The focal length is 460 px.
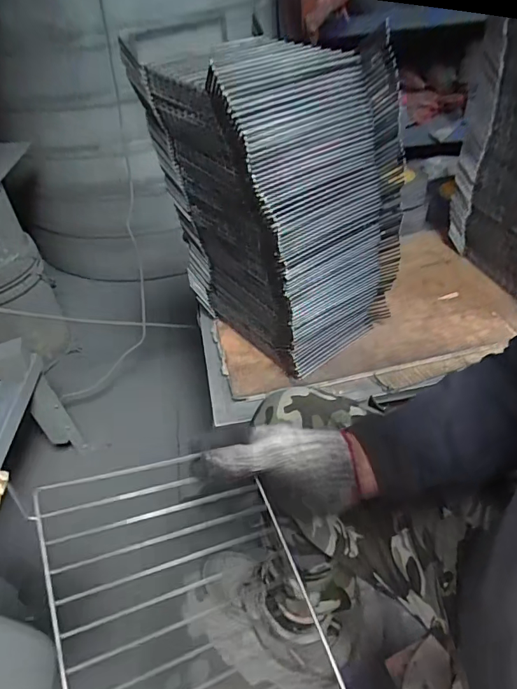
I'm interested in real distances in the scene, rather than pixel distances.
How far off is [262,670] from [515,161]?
103.9 cm

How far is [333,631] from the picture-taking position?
755 mm

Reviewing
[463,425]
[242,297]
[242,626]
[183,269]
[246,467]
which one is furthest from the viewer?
[183,269]

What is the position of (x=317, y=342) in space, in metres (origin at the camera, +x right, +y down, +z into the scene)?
(0.097, -0.004, 0.758)

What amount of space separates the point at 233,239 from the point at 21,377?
65.1 cm

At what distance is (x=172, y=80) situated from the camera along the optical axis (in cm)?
56.4

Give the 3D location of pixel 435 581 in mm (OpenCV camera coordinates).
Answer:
(195, 262, 511)

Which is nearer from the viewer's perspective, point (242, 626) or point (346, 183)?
point (346, 183)

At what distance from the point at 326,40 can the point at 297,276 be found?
1.98m

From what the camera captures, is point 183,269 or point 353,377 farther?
point 183,269

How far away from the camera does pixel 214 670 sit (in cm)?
87.9

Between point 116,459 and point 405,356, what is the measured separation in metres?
0.88

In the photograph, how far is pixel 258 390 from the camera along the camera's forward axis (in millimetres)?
748

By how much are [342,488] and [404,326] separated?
47.2 centimetres

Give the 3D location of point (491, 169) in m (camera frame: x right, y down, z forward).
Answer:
(0.437, -0.328, 0.866)

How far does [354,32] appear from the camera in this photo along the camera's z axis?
1.82 metres

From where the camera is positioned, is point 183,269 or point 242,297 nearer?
point 242,297

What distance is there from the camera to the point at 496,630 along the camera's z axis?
336 millimetres

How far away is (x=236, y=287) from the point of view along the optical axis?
0.76 metres

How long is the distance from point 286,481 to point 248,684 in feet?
2.23

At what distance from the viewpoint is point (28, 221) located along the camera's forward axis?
1661 millimetres

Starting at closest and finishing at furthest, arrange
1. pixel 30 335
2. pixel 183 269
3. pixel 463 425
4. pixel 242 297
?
pixel 463 425, pixel 242 297, pixel 30 335, pixel 183 269

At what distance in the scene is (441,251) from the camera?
103.2 centimetres
